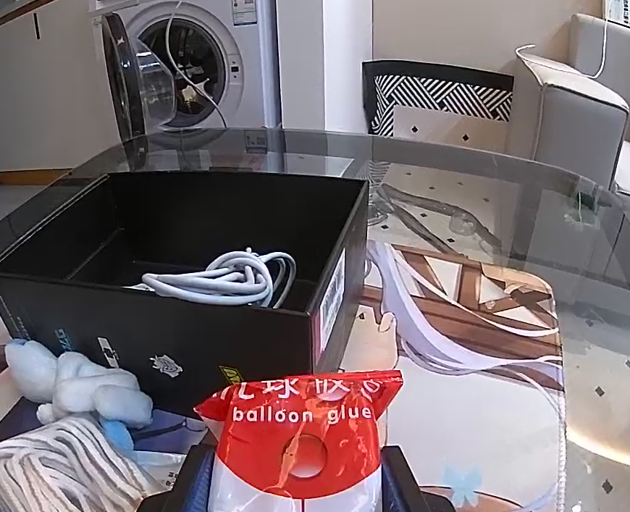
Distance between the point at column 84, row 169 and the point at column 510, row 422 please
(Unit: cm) 57.6 cm
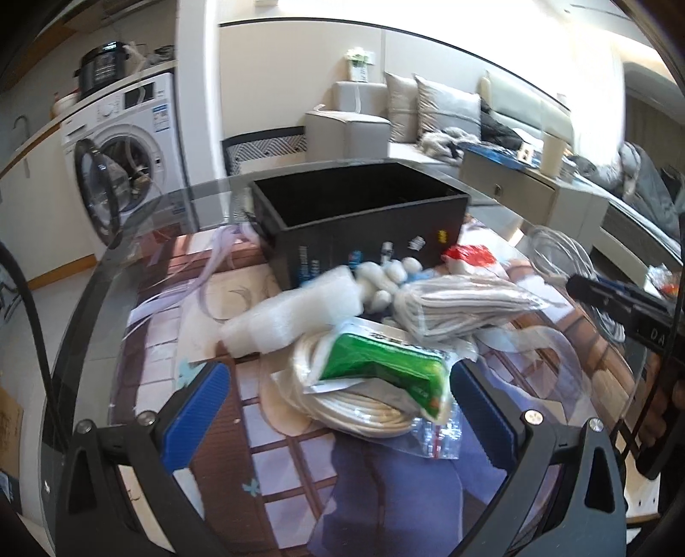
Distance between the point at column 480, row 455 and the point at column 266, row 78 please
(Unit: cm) 175.9 cm
